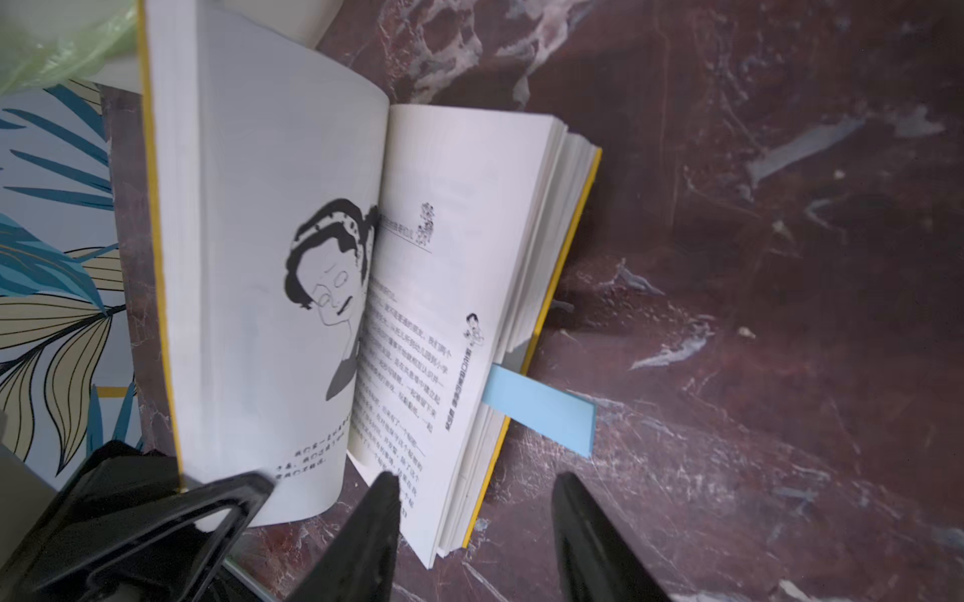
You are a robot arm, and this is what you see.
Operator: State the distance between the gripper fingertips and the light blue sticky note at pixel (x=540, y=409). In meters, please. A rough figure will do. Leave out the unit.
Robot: 0.05
